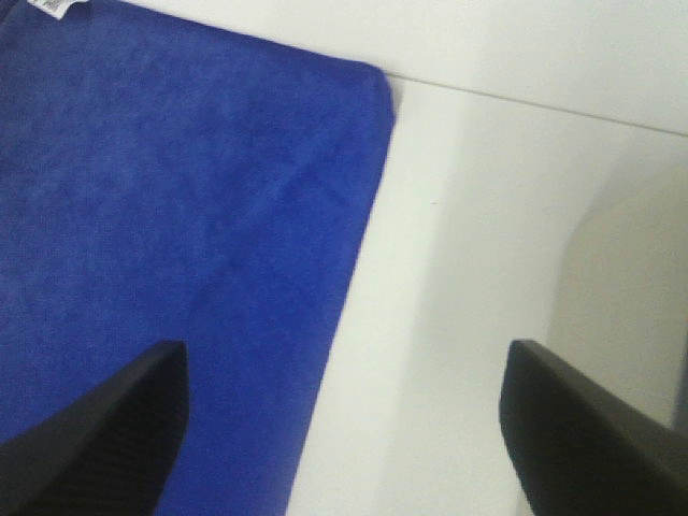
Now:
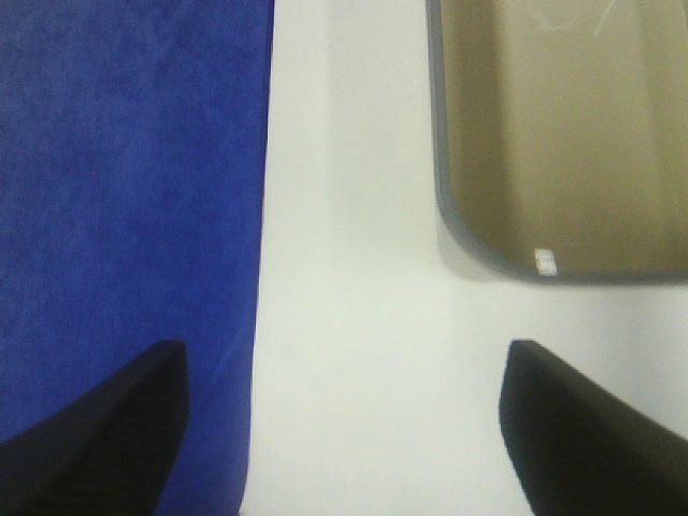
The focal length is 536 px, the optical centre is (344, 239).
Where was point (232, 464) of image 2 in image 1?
out of view
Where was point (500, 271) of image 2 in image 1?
out of view
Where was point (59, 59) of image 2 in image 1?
[96, 253]
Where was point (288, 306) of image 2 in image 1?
out of view
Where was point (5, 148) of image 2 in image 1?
[5, 353]
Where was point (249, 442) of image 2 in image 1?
out of view
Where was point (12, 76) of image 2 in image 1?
[33, 259]
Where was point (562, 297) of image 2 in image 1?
out of view
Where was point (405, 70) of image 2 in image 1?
hidden
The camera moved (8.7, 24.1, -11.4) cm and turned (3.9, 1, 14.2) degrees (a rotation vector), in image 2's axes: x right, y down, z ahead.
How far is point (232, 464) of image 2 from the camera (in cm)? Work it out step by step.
Same point in image 1: out of view, so can't triangulate
Depth ≈ 42.3 cm
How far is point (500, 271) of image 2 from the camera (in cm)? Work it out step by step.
Same point in image 1: out of view, so can't triangulate
Depth ≈ 43.6 cm
